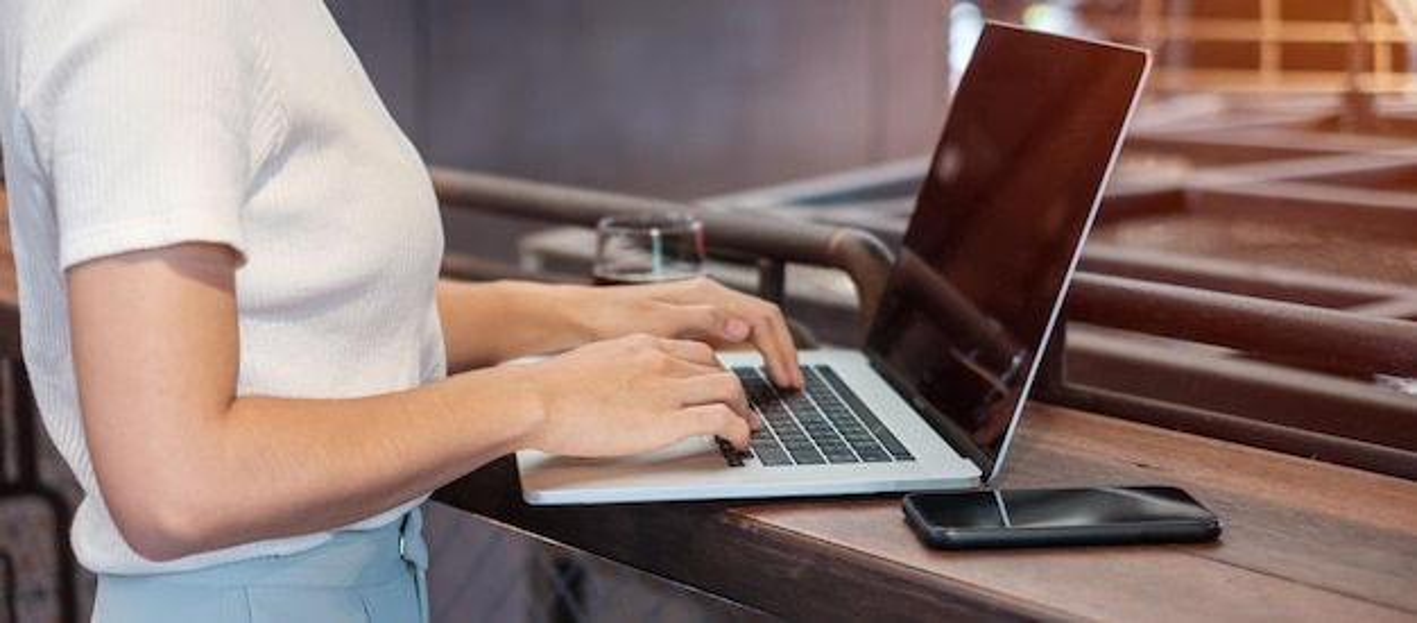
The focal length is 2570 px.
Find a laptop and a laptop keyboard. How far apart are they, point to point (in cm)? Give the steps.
Laptop: pixel (929, 304), depth ≈ 144.7 cm
Laptop keyboard: pixel (813, 422), depth ≈ 134.2 cm
Difference in the image plane ≈ 9.3 cm
Depth difference = 144.7 - 134.2 = 10.5 cm
Total distance = √(difference in the image plane² + depth difference²) = √(9.3² + 10.5²) = 14.0 cm
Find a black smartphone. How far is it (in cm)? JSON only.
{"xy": [1058, 517], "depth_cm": 119.8}
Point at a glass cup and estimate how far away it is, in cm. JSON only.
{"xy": [648, 248], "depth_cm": 159.3}
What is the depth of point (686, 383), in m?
1.24
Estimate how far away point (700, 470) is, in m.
1.26
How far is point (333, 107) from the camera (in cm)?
117.8
